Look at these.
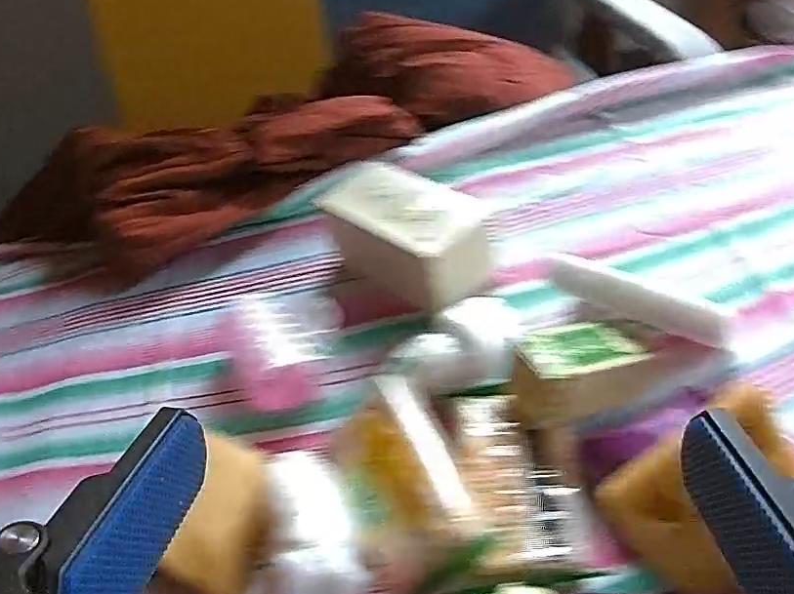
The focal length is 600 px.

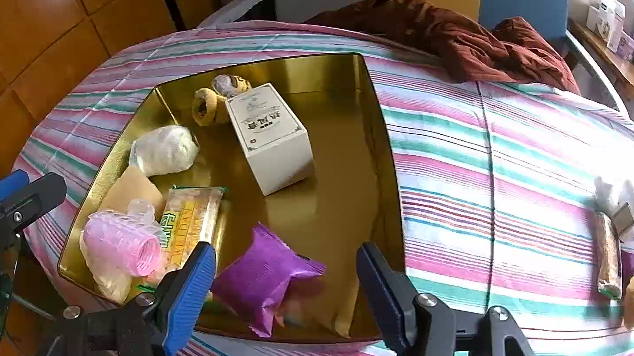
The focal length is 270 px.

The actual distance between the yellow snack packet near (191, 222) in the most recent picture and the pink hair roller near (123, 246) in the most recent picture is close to 6 cm.
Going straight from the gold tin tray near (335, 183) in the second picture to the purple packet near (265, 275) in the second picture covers 11 cm.
